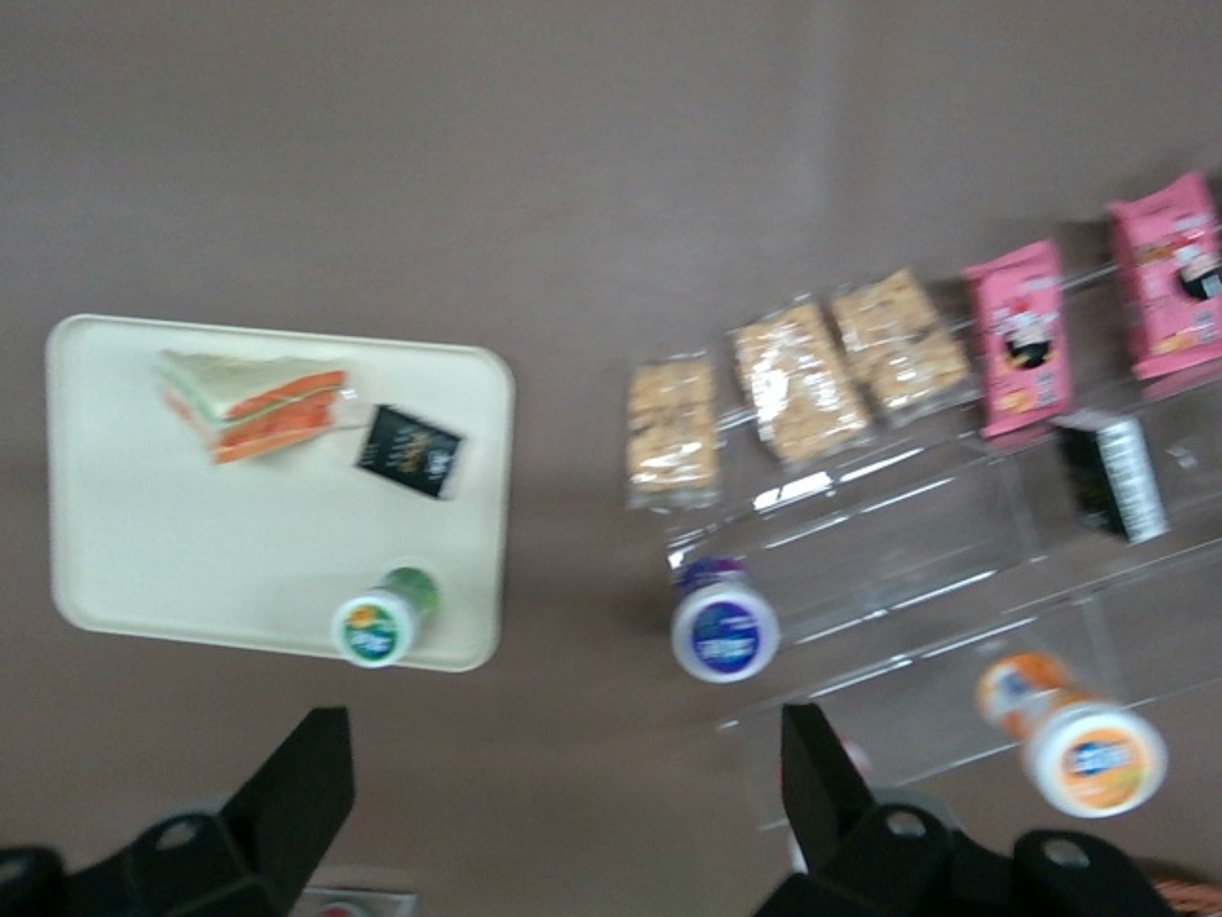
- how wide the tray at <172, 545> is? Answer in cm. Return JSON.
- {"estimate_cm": 27.0}
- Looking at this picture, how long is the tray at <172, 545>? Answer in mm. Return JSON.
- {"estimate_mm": 393}
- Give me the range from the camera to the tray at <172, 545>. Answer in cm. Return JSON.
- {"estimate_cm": 61.5}
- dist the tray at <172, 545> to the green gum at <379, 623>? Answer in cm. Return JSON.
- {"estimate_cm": 23.0}
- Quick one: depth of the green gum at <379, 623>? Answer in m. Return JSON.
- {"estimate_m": 0.522}
